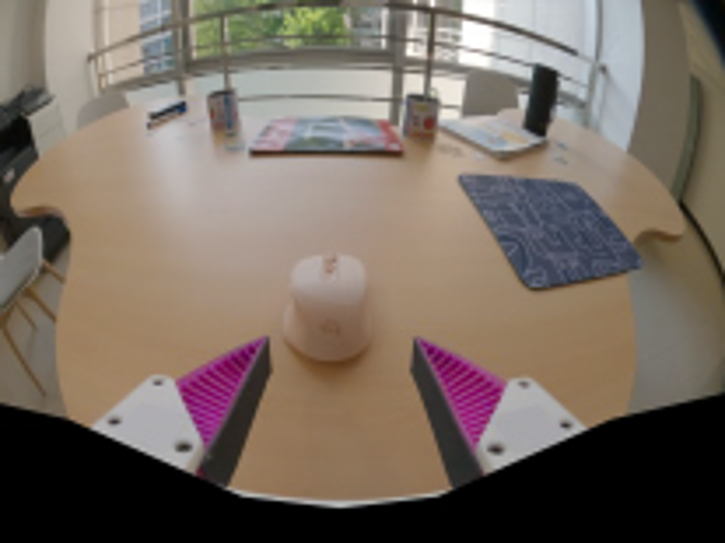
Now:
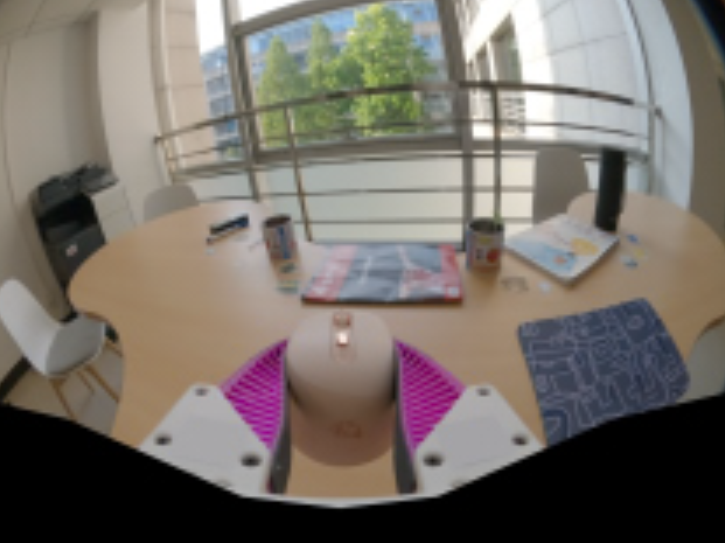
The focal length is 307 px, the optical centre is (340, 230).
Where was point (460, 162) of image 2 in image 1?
[390, 75]
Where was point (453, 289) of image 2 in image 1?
[394, 144]
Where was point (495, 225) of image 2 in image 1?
[432, 98]
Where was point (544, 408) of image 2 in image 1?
[498, 233]
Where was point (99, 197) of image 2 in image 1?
[36, 117]
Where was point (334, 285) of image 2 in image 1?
[280, 140]
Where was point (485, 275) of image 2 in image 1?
[421, 140]
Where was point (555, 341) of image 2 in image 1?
[495, 190]
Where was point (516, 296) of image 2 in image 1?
[453, 158]
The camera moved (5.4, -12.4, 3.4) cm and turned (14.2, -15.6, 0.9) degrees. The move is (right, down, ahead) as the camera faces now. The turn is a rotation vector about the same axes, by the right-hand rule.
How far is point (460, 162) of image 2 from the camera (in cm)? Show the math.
Match in image 1: (390, 75)
Lens distortion: too large to triangulate
Estimated depth ≈ 177.2 cm
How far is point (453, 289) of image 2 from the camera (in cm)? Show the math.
Match in image 1: (394, 144)
Lens distortion: too large to triangulate
Estimated depth ≈ 48.8 cm
